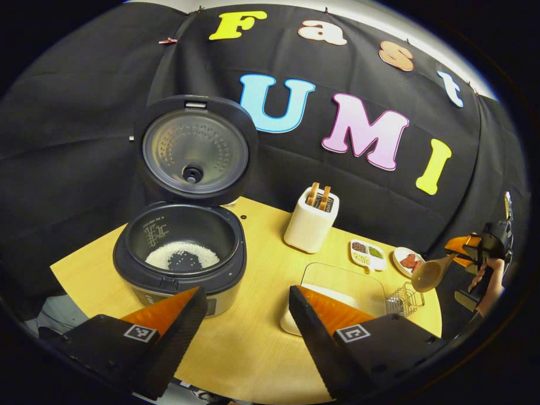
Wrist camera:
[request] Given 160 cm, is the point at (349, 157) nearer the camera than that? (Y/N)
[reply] Y
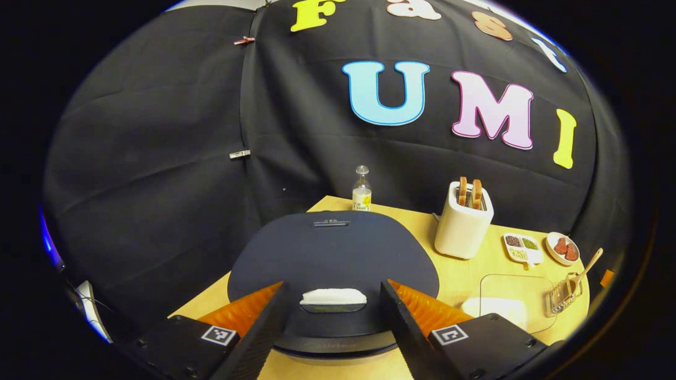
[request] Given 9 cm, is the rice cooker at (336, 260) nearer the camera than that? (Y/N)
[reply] N
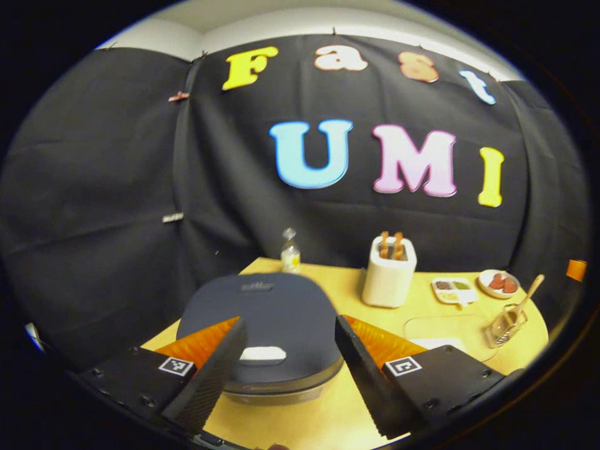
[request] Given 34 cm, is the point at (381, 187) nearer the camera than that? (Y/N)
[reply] N
